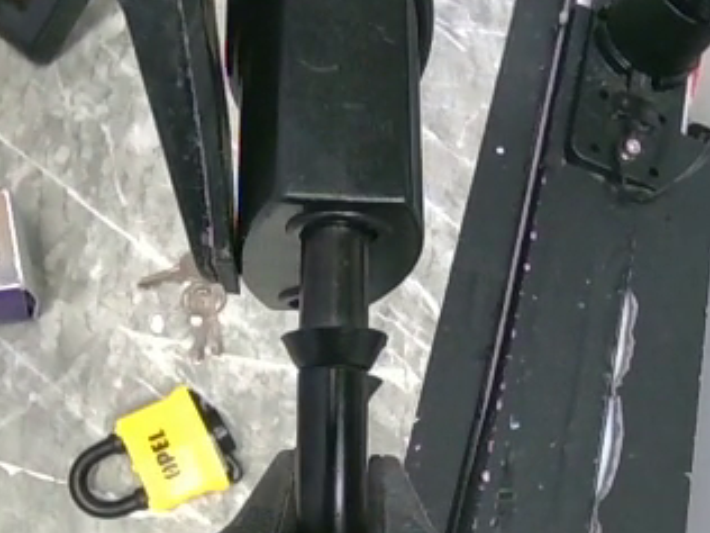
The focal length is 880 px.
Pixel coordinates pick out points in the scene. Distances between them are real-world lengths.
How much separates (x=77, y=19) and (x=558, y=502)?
13.44 inches

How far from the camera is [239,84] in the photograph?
119mm

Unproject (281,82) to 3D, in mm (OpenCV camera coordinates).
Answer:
(-8, -21, 107)

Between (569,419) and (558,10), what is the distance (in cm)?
27.2

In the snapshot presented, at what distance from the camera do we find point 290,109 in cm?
10.6

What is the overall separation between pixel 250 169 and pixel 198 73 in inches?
0.50

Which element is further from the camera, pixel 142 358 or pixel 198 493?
pixel 142 358

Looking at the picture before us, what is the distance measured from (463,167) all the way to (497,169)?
0.89 inches

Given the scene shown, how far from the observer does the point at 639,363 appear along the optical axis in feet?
1.57

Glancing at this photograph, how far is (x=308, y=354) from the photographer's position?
0.11m

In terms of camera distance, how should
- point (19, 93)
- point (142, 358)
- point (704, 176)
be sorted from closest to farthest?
point (142, 358) < point (19, 93) < point (704, 176)

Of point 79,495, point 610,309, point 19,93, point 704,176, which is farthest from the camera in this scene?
point 704,176

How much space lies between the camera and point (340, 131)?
0.10 meters

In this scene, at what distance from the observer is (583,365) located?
0.47m

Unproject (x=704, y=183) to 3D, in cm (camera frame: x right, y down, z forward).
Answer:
(21.5, -5.1, 54.3)

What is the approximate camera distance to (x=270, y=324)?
0.44m

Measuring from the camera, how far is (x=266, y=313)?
439mm

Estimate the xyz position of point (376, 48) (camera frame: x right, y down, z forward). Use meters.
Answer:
(0.003, -0.026, 0.108)

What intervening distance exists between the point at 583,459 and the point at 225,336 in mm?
194

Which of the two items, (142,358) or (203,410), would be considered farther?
(142,358)

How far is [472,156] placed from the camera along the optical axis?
0.51m

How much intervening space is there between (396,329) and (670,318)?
16.4cm
